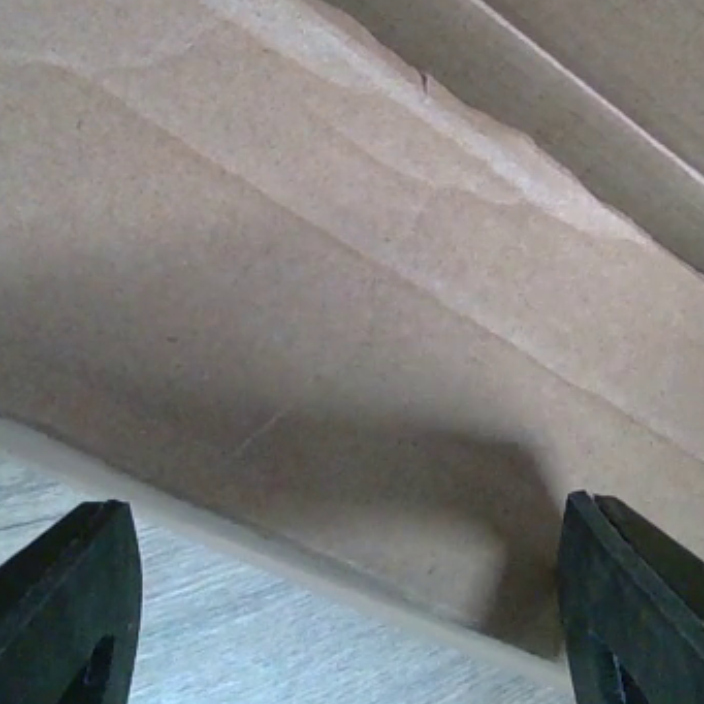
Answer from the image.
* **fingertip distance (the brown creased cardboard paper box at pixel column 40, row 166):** 2 inches
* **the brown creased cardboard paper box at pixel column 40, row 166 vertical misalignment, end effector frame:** 2 inches up
